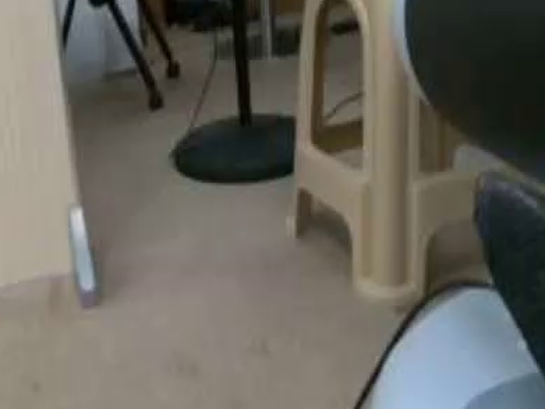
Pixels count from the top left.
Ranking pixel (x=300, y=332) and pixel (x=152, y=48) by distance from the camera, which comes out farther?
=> pixel (x=152, y=48)
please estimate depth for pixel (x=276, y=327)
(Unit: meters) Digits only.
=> 1.11
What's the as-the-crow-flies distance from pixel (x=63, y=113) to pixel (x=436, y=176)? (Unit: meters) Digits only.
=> 0.66
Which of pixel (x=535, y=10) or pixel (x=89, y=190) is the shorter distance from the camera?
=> pixel (x=535, y=10)
